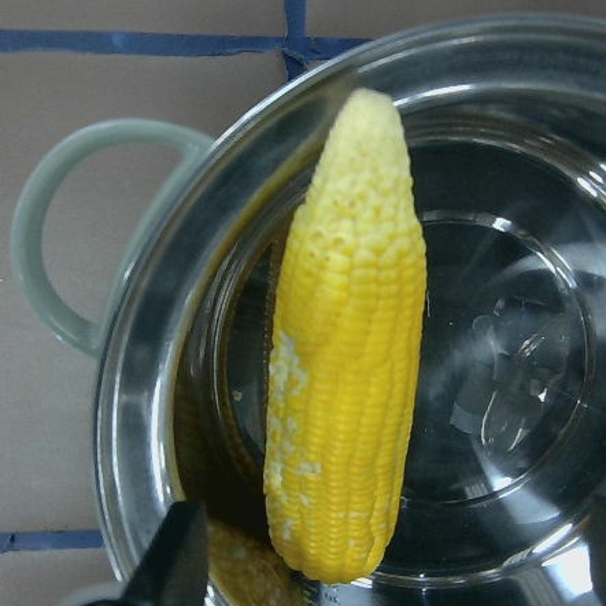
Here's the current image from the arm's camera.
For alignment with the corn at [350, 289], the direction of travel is left.
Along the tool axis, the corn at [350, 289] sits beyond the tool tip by 0.8 inches.
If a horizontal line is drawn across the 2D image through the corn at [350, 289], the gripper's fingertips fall below it.
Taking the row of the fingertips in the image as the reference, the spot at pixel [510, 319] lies above it.
